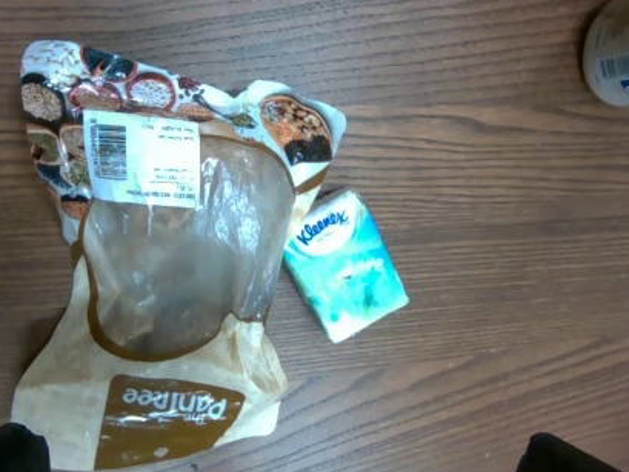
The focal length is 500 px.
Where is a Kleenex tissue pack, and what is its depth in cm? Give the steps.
Pixel: (336, 255)
Edge pixels: (313, 207), (371, 323)
Span in pixels = √((371 − 313)² + (323 − 207)²) = 130 px
Real span ≈ 7.4 cm
Depth = focal length × real span / span in pixels = 500 × 7.4 / 130 = 28.5 cm
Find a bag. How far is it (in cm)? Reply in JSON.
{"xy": [182, 168], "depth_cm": 22.1}
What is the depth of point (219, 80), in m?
0.265
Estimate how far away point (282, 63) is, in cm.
27.0
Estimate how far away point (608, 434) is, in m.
0.396
